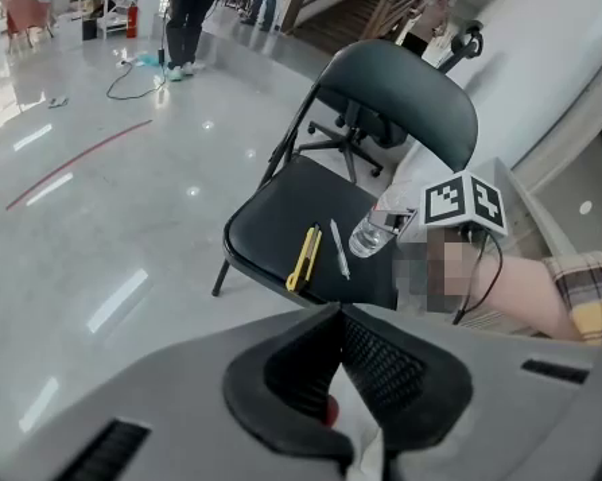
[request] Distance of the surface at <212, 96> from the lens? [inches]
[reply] It's 50.1in away.
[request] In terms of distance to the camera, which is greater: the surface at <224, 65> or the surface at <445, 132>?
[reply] The surface at <224, 65> is farther.
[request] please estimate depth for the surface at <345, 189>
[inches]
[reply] About 22.1in.
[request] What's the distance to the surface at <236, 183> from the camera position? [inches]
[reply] That's 36.2in.
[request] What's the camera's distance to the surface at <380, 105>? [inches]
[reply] The depth is 15.5in.
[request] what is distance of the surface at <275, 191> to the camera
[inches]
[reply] 18.1in.
